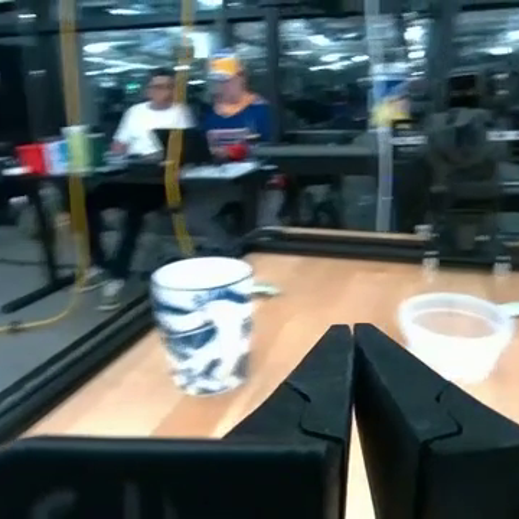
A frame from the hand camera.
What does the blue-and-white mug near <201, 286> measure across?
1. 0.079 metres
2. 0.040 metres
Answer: 1
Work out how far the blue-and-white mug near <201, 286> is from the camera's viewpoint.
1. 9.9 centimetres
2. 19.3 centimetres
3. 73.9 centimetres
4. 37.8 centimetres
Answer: 4
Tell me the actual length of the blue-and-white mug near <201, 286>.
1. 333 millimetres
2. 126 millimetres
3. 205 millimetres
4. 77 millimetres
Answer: 2
